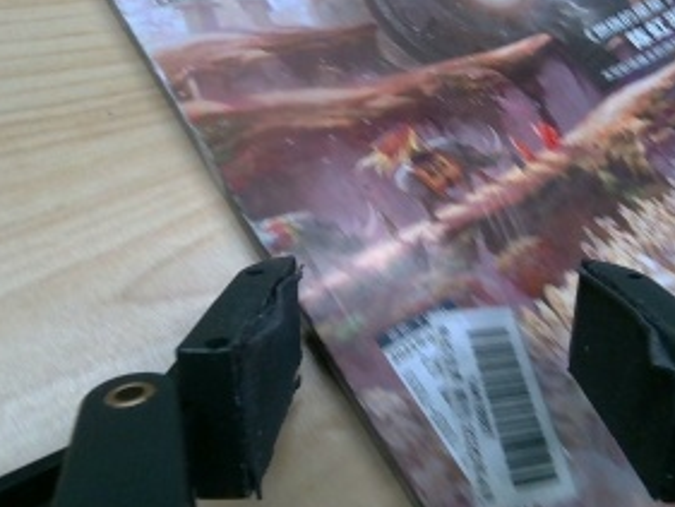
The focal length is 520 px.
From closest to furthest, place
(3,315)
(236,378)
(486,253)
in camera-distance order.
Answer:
1. (236,378)
2. (3,315)
3. (486,253)

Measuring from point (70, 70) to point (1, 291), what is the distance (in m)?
0.066

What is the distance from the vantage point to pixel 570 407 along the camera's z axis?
94 millimetres

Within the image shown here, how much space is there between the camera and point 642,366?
71mm

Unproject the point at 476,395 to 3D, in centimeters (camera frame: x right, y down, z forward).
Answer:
(3.0, 3.0, 10.8)

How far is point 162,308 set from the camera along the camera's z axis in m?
0.111

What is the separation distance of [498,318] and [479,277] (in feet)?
0.045

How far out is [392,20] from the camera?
16.7 centimetres

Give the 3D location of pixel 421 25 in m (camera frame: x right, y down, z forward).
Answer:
(0.027, -0.074, 0.167)

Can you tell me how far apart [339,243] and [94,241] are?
5.3 cm

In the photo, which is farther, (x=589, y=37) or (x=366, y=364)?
(x=589, y=37)

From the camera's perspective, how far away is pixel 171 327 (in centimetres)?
10.9

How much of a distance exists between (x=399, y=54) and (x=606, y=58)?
71 mm

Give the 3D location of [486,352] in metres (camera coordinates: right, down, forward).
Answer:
(0.034, 0.022, 0.114)

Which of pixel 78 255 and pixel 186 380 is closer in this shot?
pixel 186 380

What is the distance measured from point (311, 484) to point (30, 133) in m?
0.104

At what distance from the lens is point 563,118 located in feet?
0.506

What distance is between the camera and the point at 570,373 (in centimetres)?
9.7

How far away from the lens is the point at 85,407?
0.064 meters

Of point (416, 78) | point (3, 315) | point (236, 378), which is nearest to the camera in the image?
point (236, 378)

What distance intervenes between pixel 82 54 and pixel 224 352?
0.390 feet

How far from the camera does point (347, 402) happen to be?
0.108 metres
